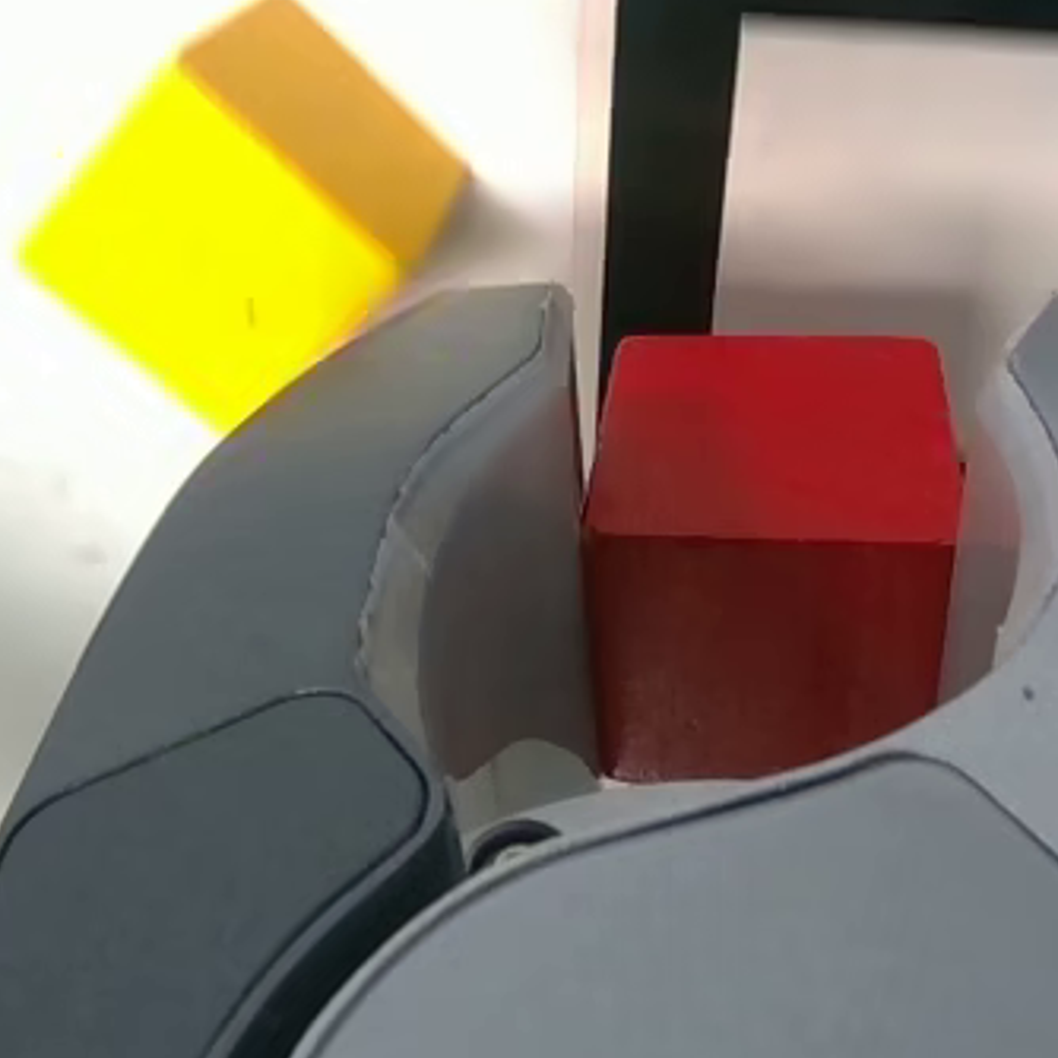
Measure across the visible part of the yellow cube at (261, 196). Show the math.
Real span: about 5.3 cm
Edges: (118, 343), (374, 80)
Span in the image = sqrt((374 - 118)^2 + (343 - 80)^2) = 367 px
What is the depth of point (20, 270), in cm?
21.4
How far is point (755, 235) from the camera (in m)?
0.193
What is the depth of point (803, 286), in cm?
19.6
